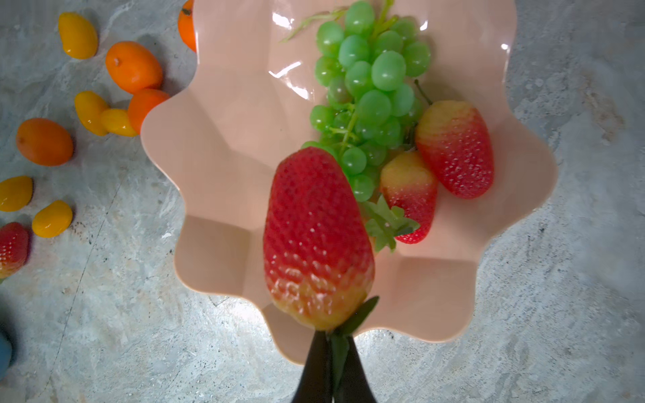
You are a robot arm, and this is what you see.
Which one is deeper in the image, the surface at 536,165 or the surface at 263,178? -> the surface at 263,178
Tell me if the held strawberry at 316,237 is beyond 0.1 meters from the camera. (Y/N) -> N
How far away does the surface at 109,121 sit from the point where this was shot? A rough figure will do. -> 0.22 meters
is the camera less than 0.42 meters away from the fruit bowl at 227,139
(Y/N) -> Y
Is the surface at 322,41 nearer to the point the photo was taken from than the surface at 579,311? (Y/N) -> Y
